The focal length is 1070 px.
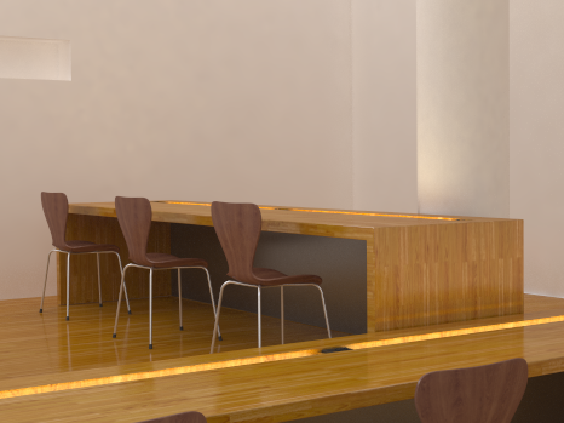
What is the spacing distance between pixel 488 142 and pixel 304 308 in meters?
1.45

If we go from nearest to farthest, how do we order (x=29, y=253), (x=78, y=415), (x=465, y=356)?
(x=78, y=415) → (x=465, y=356) → (x=29, y=253)

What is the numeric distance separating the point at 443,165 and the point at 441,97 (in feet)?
0.99

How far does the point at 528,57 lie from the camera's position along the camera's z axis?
21.8 feet

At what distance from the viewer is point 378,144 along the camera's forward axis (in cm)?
802

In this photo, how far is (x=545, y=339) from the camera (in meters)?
3.63

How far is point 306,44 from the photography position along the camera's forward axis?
805 cm

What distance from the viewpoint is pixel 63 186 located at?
710cm

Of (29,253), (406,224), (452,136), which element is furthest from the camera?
(29,253)

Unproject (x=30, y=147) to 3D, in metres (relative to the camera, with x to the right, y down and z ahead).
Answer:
(-1.58, -0.41, 6.98)

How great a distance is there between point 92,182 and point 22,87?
749 millimetres

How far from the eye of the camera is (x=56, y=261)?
279 inches

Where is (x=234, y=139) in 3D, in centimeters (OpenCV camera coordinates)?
(-34, -51, 775)

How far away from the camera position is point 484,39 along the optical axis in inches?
185

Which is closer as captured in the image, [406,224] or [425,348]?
[425,348]

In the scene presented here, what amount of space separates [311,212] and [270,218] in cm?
53

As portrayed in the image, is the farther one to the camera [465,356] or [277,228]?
[277,228]

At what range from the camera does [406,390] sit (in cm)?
299

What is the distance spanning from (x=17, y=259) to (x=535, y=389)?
3.82 metres

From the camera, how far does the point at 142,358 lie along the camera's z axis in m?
4.76

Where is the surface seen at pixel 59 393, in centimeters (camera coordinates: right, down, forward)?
(-60, 49, 297)

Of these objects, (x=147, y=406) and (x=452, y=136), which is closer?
(x=147, y=406)

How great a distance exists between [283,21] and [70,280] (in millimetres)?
2587
